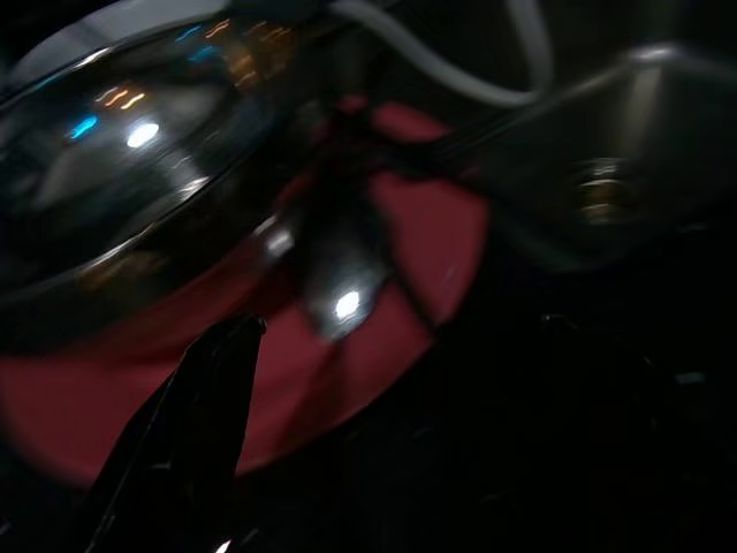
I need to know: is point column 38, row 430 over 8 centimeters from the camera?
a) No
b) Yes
b) Yes
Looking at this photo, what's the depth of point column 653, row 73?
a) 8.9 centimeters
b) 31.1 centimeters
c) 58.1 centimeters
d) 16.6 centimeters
c) 58.1 centimeters
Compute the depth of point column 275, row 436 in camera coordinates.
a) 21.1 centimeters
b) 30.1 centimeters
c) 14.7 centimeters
c) 14.7 centimeters
